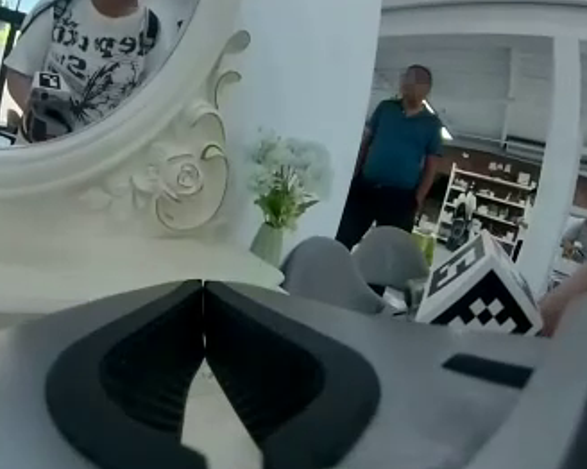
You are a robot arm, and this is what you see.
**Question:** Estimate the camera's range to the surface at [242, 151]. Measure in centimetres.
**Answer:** I'd estimate 42.2 centimetres.

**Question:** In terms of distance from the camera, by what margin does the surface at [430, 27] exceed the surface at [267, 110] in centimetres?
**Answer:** Roughly 162.9 centimetres.

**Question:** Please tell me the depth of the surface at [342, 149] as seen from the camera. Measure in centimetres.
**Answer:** Close to 77.3 centimetres.

